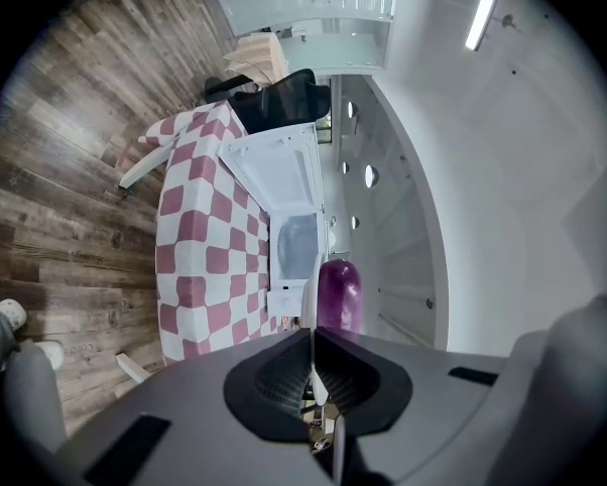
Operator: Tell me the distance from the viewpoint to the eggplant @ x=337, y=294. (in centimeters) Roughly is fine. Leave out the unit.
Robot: 11
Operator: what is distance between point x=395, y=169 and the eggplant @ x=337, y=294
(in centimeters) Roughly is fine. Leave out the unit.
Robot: 452
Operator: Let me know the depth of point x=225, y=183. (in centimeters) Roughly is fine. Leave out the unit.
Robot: 38
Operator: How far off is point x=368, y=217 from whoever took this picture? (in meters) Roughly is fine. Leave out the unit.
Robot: 5.35
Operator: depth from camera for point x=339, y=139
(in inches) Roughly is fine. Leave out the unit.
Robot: 202
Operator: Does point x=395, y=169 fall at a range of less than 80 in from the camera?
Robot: no
